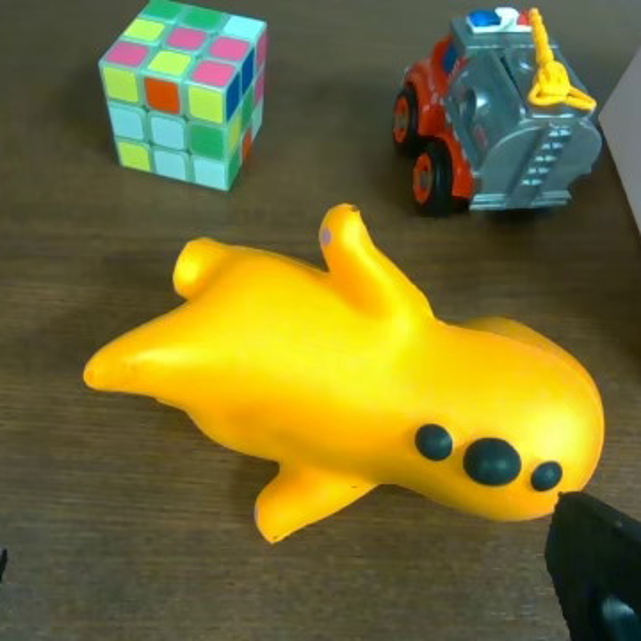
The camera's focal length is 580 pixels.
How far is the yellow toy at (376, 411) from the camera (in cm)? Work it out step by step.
Real span: about 12.2 cm
Edge pixels: (184, 250), (503, 518)
Span in pixels = sqrt((503 - 184)^2 + (518 - 250)^2) = 417 px
Distance = focal length * real span / span in pixels = 580 * 12.2 / 417 = 17.0 cm
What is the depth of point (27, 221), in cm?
26.3
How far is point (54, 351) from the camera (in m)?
0.225
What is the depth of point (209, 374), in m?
0.158
